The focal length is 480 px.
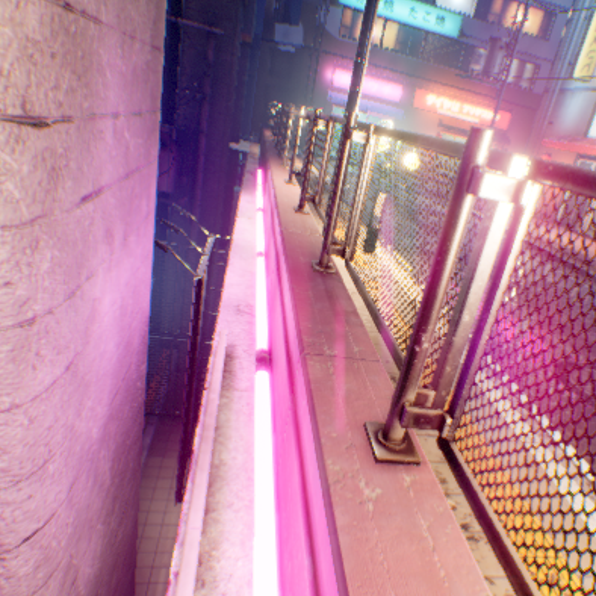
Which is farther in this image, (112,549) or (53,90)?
(112,549)

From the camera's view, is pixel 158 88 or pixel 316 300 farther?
pixel 158 88

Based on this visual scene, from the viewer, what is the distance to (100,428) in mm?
3402

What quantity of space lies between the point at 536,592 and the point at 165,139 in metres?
13.5

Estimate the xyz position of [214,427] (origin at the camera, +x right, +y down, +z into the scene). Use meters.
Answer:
(-0.48, 0.78, 2.92)

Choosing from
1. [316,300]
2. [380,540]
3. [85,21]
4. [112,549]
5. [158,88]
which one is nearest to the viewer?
[380,540]

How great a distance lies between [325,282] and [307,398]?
1814mm

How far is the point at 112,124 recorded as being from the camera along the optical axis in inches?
114

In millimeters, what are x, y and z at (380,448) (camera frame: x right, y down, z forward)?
(353, 634, 1960)

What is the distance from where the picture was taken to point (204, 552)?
2.32 m

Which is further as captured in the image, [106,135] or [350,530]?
[106,135]

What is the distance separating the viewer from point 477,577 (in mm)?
1440

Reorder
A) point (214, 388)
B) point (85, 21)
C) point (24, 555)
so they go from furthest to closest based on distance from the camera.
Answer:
point (214, 388)
point (24, 555)
point (85, 21)

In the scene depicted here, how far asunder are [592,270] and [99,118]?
13.6 meters

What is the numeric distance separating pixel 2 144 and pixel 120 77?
1.26 m

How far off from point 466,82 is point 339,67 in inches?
332

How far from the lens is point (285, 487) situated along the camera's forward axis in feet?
8.72

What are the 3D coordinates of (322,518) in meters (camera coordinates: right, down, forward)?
(0.10, 0.79, 1.68)

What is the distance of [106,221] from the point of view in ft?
9.81

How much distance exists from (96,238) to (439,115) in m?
33.8

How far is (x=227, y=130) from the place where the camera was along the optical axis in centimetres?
1523

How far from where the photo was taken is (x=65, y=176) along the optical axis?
2279mm

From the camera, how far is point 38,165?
6.75ft
